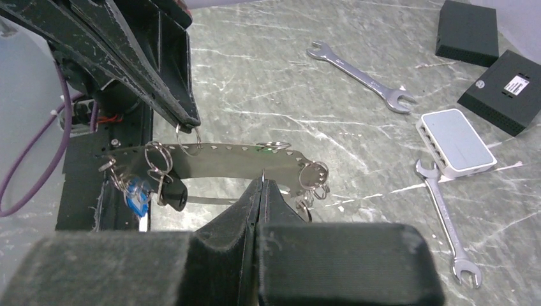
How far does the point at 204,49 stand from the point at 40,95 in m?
0.299

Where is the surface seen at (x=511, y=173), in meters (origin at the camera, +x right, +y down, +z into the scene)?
(0.348, 0.031, 0.403)

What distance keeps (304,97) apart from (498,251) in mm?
346

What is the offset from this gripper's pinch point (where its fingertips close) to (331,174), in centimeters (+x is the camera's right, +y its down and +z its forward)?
(8.7, 1.4, 25.4)

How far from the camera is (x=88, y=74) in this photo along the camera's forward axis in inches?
13.85

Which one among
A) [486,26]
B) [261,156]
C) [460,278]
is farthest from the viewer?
[486,26]

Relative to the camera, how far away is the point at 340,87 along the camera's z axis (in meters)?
0.492

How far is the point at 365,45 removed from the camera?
21.62 inches

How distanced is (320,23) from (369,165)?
344mm

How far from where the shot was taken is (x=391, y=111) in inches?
18.20

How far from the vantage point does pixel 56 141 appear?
43.0 cm

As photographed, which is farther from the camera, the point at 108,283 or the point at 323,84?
the point at 323,84

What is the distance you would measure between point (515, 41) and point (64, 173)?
2.775 feet

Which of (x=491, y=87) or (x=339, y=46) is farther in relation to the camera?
(x=339, y=46)

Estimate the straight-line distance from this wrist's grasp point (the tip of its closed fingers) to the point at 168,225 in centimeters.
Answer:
26.7

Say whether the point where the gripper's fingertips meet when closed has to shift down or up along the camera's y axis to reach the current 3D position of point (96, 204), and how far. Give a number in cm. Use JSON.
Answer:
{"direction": "down", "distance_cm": 5.3}

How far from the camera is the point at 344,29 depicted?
1.893ft

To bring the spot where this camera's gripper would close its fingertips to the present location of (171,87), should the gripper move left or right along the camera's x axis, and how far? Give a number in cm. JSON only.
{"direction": "left", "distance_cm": 5.5}

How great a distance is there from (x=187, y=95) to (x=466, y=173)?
400 millimetres

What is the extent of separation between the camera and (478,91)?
45.3cm

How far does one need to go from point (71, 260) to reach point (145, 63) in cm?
14.2

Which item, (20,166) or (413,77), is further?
(413,77)

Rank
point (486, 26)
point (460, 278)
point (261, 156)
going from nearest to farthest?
point (261, 156), point (460, 278), point (486, 26)

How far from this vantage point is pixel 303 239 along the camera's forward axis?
1.29 inches

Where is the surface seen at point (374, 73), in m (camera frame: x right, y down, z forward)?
(0.183, -0.144, 0.509)

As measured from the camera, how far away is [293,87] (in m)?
0.491

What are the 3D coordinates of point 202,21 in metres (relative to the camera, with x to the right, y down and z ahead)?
(-0.157, -0.279, 0.592)
